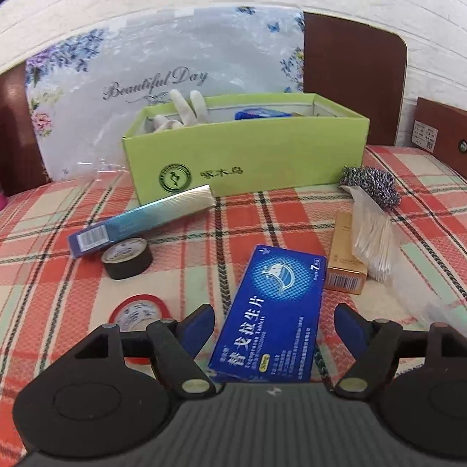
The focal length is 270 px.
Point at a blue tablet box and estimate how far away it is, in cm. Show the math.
Location: (274, 316)
Endpoints: (229, 309), (318, 323)
Size in the image = sqrt((318 - 229)**2 + (323 - 309)**2) = 90 px
Real size ~ 5.4 cm
Distance = focal length * real size / size in the image = 270 * 5.4 / 90 = 16.2 cm
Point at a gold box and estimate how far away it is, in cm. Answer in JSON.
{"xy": [346, 252], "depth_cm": 19.9}
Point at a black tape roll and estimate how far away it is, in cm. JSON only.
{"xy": [127, 259], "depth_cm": 19.4}
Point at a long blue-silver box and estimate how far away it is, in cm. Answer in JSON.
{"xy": [141, 219], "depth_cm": 21.3}
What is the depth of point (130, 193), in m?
0.302
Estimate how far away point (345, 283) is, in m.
0.192
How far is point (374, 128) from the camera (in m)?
0.456
